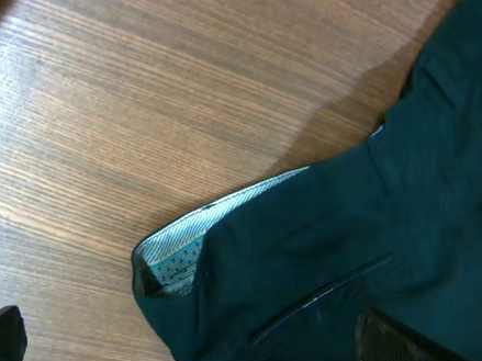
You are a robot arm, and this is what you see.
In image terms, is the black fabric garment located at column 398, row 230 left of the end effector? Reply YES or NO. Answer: NO
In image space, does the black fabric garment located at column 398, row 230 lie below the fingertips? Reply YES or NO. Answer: NO
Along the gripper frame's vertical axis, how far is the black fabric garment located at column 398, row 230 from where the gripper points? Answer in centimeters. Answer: down 6.9 cm
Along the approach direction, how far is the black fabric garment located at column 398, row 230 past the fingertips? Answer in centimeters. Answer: roughly 16.2 cm
